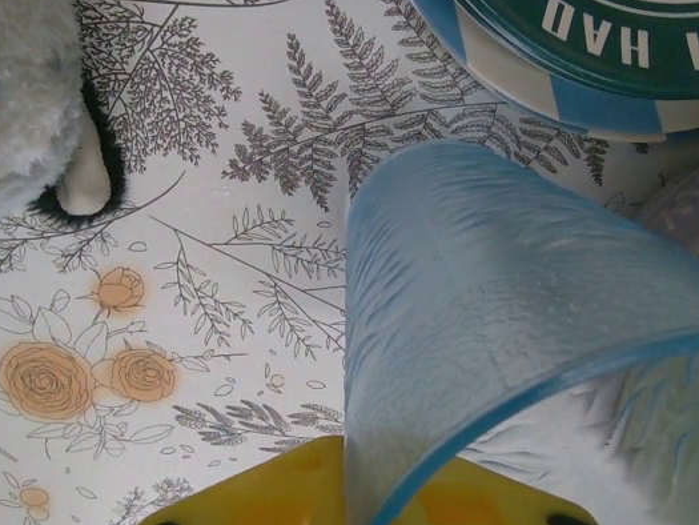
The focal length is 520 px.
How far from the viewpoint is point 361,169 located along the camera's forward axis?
0.629 feet

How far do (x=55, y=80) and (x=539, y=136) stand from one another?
0.517 ft

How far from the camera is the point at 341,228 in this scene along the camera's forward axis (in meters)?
0.199

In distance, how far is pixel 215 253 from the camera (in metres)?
0.201

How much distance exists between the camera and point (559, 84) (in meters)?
0.169

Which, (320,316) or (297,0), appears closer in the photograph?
(297,0)

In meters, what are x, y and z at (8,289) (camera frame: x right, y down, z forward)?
(-0.134, 0.011, 0.203)

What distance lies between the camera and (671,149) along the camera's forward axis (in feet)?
0.634

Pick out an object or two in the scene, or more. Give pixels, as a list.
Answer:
- blue cup (495, 299)

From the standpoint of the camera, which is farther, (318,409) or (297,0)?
(318,409)

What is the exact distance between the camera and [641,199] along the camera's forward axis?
0.654 feet

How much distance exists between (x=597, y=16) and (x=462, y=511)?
142mm

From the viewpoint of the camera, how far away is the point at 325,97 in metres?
0.182

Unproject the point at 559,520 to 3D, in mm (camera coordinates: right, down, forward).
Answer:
(26, 32, 64)

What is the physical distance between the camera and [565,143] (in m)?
0.191

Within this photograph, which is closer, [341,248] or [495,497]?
[495,497]

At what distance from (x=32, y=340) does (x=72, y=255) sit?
1.73 inches

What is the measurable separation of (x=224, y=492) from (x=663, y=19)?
0.552ft
